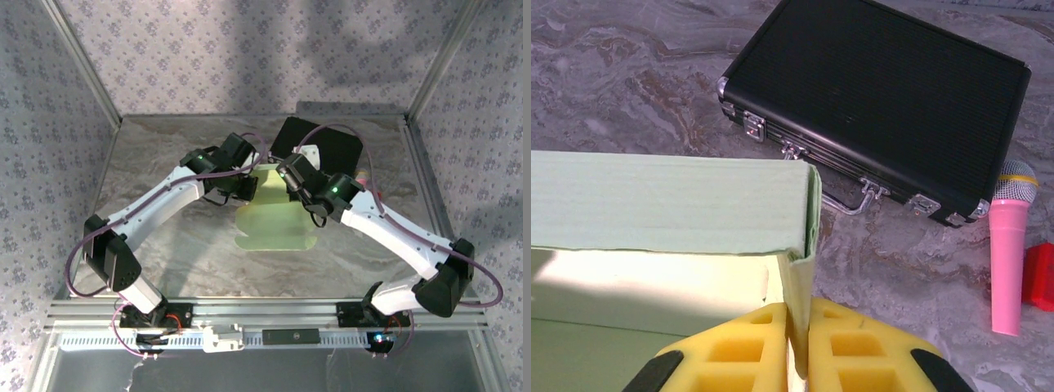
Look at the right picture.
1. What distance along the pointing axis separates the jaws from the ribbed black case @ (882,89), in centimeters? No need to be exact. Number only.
28
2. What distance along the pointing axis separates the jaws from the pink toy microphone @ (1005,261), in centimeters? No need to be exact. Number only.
19
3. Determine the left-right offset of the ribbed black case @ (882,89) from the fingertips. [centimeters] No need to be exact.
9 to the right
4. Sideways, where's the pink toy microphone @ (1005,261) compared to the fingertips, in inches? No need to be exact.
8 to the right
